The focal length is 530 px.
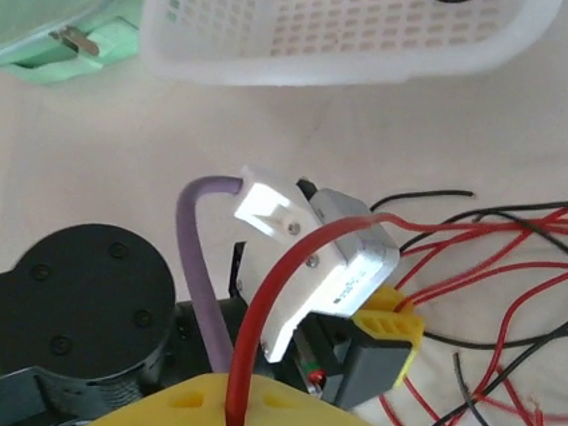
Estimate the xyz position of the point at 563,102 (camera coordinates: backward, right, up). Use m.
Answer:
(-0.325, 0.163, 0.065)

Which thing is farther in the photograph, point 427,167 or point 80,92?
point 80,92

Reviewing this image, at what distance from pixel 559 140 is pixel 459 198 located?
0.064 m

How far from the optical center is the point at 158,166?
483 millimetres

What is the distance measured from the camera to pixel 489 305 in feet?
1.071

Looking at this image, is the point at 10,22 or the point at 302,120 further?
the point at 10,22

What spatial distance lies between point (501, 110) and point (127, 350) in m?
0.278

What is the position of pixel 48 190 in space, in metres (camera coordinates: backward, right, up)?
(-0.563, -0.263, 0.025)

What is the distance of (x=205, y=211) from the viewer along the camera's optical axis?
446mm

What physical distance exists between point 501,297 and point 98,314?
0.246 metres

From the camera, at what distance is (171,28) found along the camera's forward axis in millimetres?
375

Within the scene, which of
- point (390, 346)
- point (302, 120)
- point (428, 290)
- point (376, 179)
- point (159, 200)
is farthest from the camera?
point (159, 200)

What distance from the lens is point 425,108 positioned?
1.199ft

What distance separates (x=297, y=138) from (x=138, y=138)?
0.178 metres

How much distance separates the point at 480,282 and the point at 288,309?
0.166 metres

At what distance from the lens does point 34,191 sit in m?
0.575

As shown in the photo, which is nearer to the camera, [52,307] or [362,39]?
[52,307]

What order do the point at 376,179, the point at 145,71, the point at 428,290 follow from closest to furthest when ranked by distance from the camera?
the point at 428,290 → the point at 376,179 → the point at 145,71

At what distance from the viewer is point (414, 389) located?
1.113 ft

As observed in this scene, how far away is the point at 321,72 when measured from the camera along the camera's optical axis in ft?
0.947

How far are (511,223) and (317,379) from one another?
164 mm

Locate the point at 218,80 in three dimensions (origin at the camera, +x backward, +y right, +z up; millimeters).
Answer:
(-328, -41, 83)

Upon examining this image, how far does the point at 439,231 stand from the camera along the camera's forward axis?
34.8 cm
